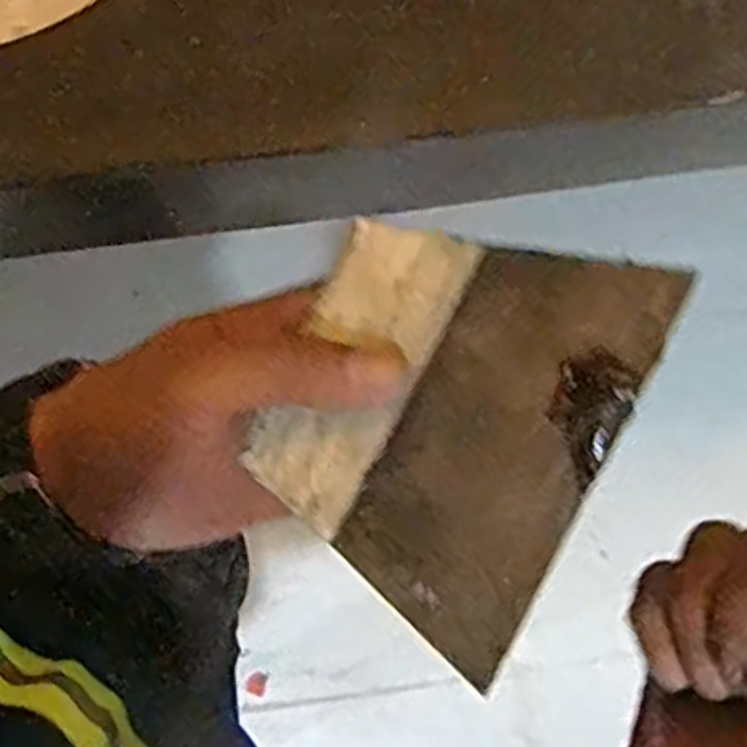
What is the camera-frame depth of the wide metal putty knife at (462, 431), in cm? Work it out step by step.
Edge pixels: (684, 269), (467, 684)
Actual span parallel to the image plane ≈ 12.7 cm
Apparent span = sqrt((684 - 467)^2 + (684 - 269)^2) = 468 px
Focal length ≈ 940 px
Depth = focal length * actual span / apparent span = 940 * 12.7 / 468 = 25.5 cm
